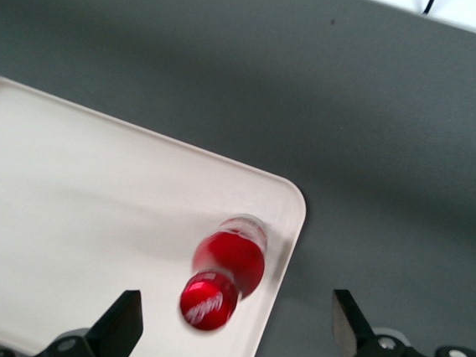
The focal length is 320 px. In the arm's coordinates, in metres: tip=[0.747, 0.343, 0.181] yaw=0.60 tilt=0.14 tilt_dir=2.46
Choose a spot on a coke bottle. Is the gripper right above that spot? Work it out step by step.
Coke bottle: at (228, 262)
Going straight down, the gripper lands at: (244, 262)
Offset right in the picture ≈ -0.010 m
Offset up in the picture ≈ 0.001 m
Picture right, in the arm's axes = (cos(yaw), sin(yaw)) = (cos(0.60), sin(0.60)) = (0.825, 0.565)
Picture up, in the arm's axes = (-sin(yaw), cos(yaw)) = (-0.565, 0.825)
Move = offset right × picture right + offset up × picture up = -0.010 × (0.825, 0.565) + 0.001 × (-0.565, 0.825) = (-0.009, -0.005) m
Goal = tip + move = (0.747, 0.343) + (-0.009, -0.005) = (0.738, 0.338) m
Distance to move = √((-0.009)² + (-0.005)²) = 0.010 m
Lined up (within 0.02 m)? 0.010 < 0.02, so yes
